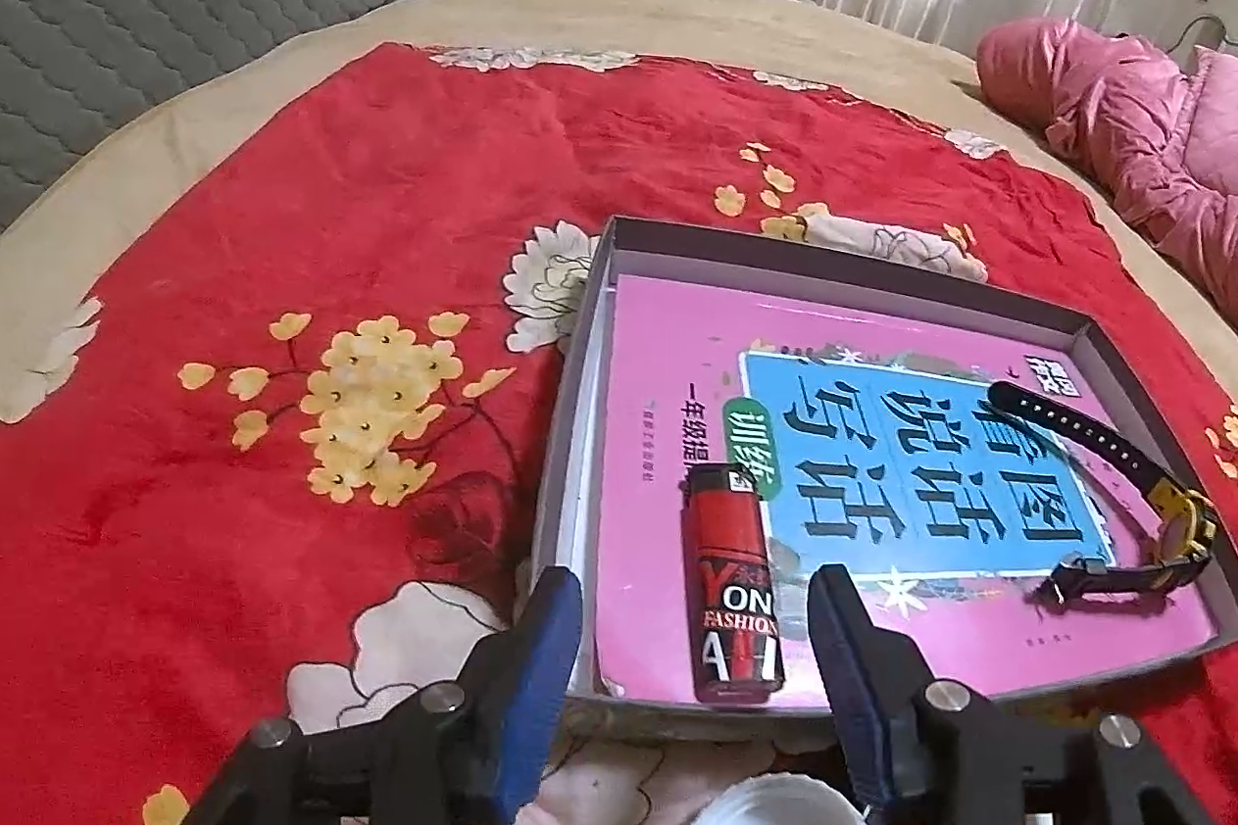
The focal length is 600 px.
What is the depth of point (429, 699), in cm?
7.6
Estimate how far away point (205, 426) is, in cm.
17.3
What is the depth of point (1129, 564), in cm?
22.3
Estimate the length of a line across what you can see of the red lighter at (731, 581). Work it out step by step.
Actual size ≈ 2.3 cm
Edges: (695, 584), (771, 579)
Apparent size = √((771 - 695)² + (584 - 579)²) = 76 px
